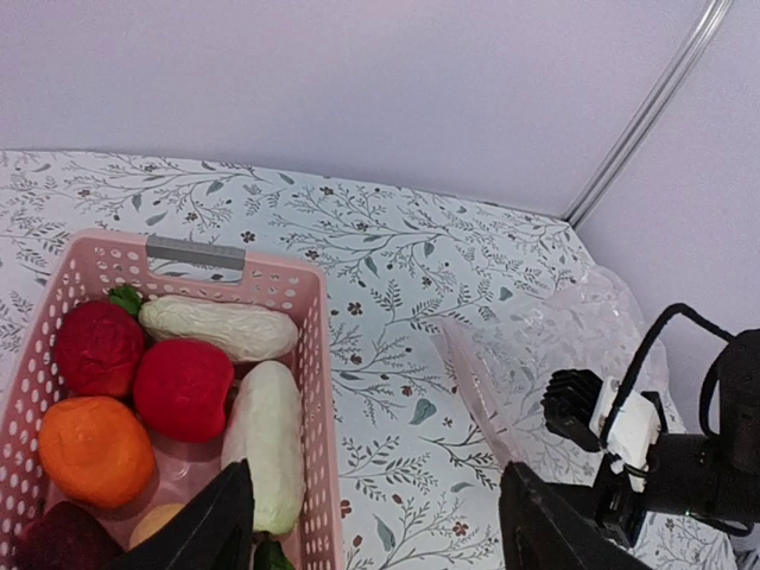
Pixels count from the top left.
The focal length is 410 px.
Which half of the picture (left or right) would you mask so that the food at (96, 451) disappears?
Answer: left
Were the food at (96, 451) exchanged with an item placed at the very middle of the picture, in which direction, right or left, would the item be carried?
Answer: left
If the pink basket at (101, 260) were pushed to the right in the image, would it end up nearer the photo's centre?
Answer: yes
